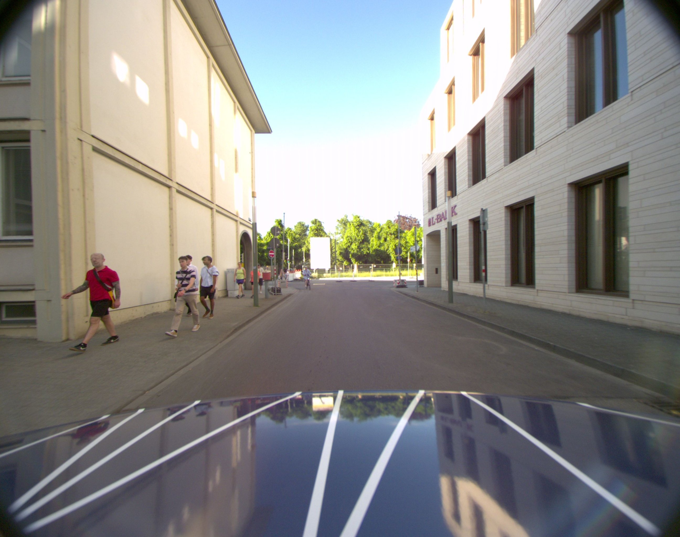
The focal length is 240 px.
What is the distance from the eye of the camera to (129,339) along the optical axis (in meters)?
5.47

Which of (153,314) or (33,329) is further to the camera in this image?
(153,314)

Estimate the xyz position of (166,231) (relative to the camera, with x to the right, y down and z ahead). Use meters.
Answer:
(-5.66, -1.29, 7.76)

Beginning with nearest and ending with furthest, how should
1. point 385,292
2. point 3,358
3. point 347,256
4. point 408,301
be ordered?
point 3,358 → point 408,301 → point 385,292 → point 347,256

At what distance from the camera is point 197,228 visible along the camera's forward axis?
31.3ft

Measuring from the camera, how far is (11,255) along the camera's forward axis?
479 cm

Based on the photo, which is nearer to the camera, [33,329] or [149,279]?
[33,329]

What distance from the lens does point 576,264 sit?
6.51 m

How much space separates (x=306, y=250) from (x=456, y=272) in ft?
99.6

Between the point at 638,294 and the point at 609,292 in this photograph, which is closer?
the point at 638,294

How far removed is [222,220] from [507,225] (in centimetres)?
1234

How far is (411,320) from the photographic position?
7785 mm

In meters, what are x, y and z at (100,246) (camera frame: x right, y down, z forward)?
(-5.59, -0.57, 5.53)

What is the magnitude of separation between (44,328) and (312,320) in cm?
576

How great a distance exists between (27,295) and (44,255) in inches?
38.0

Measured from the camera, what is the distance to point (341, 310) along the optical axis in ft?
30.8

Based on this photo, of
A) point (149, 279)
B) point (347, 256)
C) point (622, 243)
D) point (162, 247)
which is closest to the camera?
point (622, 243)

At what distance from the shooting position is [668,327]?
181 inches

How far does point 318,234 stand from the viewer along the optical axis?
1629 inches

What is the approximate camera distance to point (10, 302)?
4598mm

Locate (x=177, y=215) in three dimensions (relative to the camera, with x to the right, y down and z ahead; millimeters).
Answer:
(-5713, -1935, 8311)

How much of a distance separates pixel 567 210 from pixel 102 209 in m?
11.8

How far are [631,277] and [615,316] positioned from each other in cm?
96
